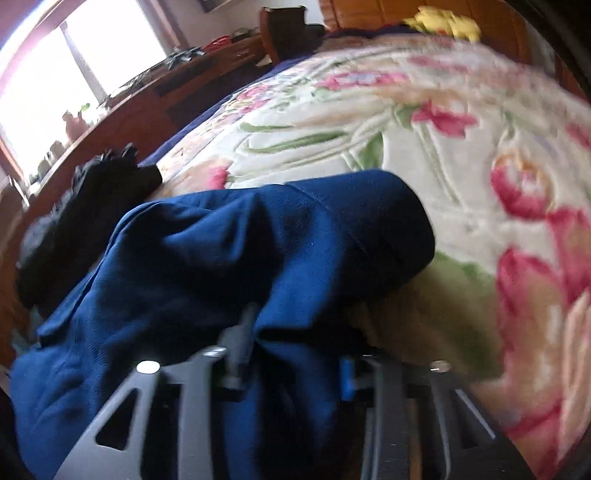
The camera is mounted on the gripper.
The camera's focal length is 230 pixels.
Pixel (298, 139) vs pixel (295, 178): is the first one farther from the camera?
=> Yes
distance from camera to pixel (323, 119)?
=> 0.248 meters
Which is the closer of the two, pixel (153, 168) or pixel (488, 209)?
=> Pixel (488, 209)
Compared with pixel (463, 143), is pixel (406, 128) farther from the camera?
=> Yes
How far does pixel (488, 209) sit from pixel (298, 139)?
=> 0.199 meters
